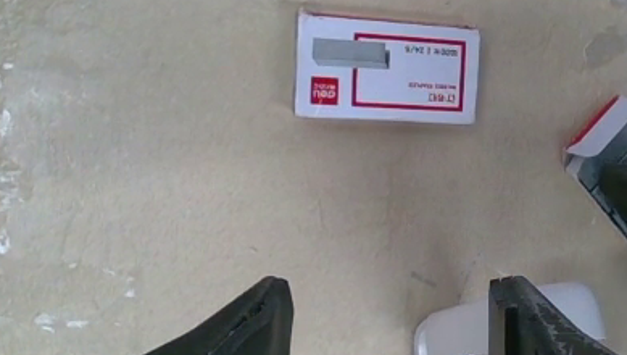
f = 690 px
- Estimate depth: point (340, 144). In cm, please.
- About 27.2 centimeters from the camera.
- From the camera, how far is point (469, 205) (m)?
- Looks like 0.280 meters.
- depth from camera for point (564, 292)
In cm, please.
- I'd say 17.3 centimeters.
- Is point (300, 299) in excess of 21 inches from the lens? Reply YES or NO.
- NO.
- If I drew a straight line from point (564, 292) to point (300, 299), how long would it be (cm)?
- 12.5 centimeters or so.
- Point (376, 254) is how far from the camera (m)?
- 0.277 meters or so.
